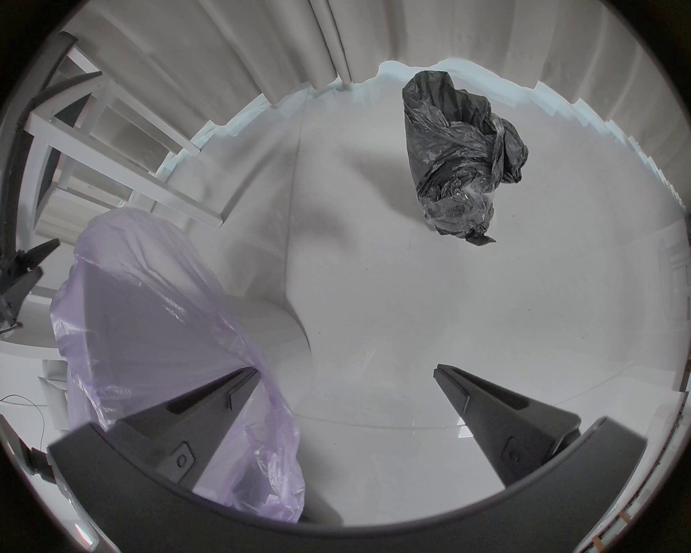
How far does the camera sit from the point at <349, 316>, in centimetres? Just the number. 25.1
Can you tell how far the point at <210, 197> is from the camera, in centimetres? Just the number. 37.0
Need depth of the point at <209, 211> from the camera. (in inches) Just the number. 12.1
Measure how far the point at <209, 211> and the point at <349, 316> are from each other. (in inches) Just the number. 13.2
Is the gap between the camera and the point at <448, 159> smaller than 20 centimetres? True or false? true
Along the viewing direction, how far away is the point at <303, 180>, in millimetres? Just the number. 306
